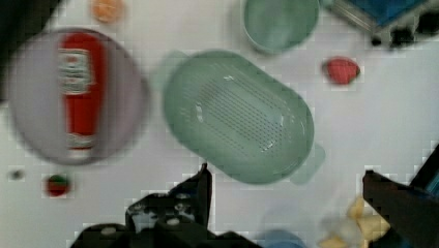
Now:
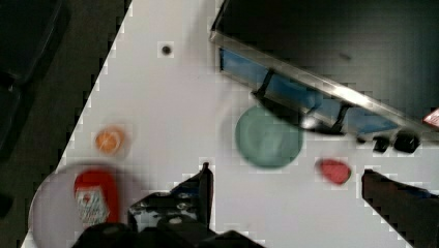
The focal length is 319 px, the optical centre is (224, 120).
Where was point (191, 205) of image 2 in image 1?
on the gripper
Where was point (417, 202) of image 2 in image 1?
on the gripper
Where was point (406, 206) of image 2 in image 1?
on the gripper
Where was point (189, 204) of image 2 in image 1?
on the gripper
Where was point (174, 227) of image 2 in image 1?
on the gripper
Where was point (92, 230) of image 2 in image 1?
on the gripper
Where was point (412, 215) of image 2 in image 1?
on the gripper
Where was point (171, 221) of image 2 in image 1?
on the gripper
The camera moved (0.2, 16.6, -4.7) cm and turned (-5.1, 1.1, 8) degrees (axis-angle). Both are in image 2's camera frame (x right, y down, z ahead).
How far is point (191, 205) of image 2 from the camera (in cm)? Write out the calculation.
Same point in image 1: it moves with the camera, so can't triangulate
Depth by eye ≈ 11.5 cm
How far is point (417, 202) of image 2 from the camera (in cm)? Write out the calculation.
Same point in image 1: it moves with the camera, so can't triangulate
Depth by eye ≈ 12.6 cm
